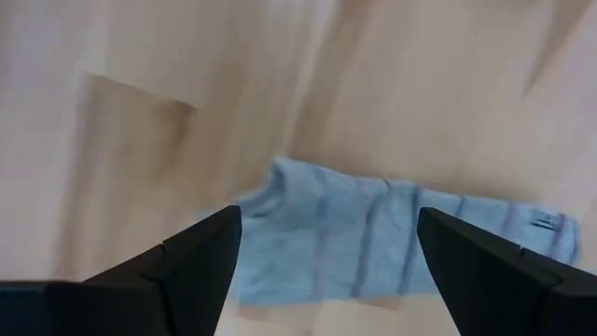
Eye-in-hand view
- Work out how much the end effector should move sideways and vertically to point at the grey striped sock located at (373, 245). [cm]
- 2.9 centimetres right, 3.8 centimetres down.
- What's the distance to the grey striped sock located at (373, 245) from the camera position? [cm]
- 16.3 centimetres.
